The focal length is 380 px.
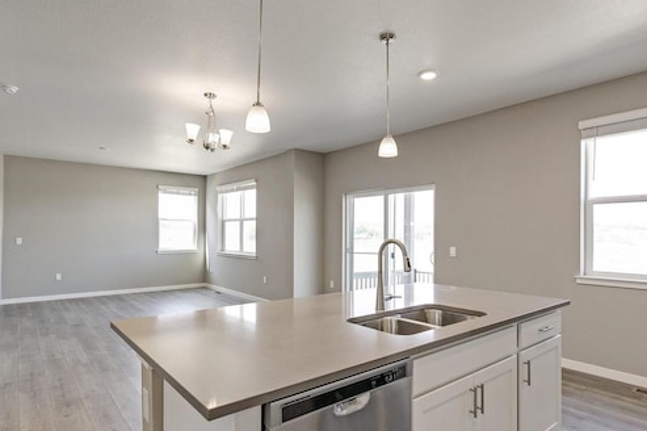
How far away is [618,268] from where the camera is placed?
329cm

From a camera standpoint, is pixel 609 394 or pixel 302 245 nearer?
pixel 609 394

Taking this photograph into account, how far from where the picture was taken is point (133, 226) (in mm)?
7791

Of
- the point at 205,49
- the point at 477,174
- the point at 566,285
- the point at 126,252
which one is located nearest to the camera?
the point at 205,49

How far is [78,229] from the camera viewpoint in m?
7.21

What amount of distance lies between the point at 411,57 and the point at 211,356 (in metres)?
2.60

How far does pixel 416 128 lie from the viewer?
4920mm

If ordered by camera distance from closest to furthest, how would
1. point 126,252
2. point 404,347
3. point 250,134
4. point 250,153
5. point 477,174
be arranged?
1. point 404,347
2. point 477,174
3. point 250,134
4. point 250,153
5. point 126,252

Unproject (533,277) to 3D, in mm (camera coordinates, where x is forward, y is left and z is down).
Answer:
(3762, -2116, 636)

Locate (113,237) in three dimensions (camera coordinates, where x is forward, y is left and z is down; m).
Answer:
(7.56, 4.19, 0.45)

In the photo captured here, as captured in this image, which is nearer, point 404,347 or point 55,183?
point 404,347

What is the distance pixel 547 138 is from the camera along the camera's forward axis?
3.73 m

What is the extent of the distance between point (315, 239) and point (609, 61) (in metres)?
4.35

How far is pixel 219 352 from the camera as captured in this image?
50.5 inches

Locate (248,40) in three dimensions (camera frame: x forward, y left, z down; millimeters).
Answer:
(2698, 516, -1201)

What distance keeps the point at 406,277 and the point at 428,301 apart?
307cm

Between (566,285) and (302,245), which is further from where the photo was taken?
(302,245)

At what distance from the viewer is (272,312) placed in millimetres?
1970

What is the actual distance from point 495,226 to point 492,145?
0.89 metres

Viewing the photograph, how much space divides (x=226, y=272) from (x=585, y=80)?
21.8ft

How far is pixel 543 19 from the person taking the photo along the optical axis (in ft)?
7.96

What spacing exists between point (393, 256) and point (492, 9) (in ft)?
11.4

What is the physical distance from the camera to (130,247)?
25.4ft
